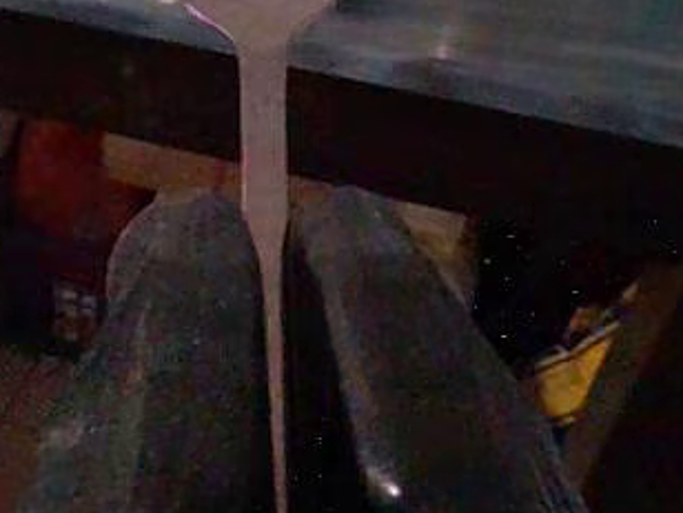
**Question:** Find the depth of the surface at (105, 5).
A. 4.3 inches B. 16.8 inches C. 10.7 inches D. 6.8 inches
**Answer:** B.

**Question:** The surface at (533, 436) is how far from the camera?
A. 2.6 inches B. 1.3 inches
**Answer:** A.

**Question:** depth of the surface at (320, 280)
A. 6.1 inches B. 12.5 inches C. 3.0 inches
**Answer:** C.

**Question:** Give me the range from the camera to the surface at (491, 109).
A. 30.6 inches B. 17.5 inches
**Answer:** B.

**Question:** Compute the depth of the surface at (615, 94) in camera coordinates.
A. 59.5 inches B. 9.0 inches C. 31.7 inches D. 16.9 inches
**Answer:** D.

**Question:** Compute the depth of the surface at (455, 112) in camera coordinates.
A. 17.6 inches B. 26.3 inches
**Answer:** A.

